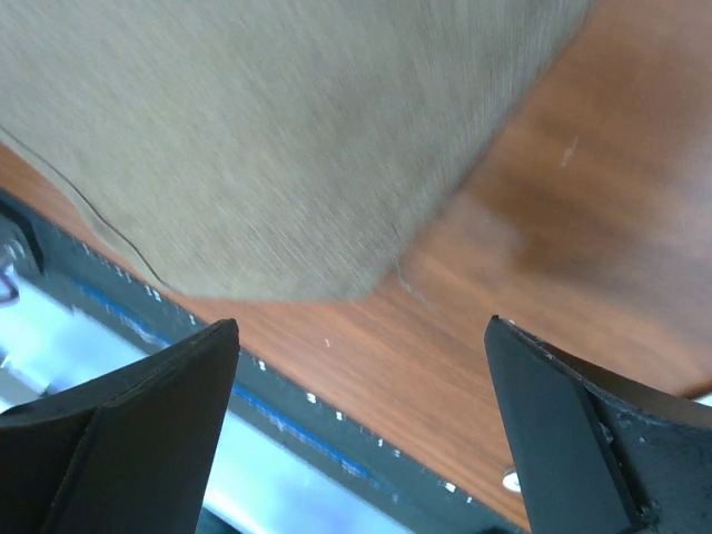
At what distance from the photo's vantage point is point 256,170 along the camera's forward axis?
0.190 m

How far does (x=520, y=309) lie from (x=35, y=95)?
266 mm

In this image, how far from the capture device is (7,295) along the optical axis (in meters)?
0.463

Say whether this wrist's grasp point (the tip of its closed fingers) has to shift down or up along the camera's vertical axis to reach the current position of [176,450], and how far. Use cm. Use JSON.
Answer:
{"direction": "down", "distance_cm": 2.3}

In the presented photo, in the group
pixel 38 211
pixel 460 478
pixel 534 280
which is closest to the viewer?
pixel 534 280

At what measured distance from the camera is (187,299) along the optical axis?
0.991 feet

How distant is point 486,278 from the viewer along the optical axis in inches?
6.74

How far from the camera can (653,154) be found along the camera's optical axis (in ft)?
0.384

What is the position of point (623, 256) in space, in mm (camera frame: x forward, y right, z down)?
(140, 83, -6)

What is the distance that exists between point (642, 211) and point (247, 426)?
1.202 ft

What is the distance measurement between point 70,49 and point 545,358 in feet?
0.760

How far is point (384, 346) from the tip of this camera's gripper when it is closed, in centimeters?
8.6

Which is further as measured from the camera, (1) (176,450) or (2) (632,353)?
(2) (632,353)

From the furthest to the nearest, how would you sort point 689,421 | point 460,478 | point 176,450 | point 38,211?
point 38,211 > point 460,478 > point 176,450 > point 689,421

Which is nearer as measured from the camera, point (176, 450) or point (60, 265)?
point (176, 450)

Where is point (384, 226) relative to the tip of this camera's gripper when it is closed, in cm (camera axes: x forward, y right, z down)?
(2.9, 0.9, -3.7)

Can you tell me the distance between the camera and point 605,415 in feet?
0.248

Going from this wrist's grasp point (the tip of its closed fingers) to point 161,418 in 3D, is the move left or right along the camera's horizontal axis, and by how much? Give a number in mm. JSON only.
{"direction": "left", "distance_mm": 42}

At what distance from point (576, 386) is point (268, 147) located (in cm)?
14.3

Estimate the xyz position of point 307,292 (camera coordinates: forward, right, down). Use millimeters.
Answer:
(231, -30, 10)

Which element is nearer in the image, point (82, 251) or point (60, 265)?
point (82, 251)

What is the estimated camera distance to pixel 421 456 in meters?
0.296

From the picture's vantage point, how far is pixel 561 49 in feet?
0.365

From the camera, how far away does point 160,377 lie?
0.094 metres

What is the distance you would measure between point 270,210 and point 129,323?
23.5 centimetres

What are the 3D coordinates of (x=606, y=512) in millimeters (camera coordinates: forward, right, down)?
(76, 43, 42)

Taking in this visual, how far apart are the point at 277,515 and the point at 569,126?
59.7 centimetres
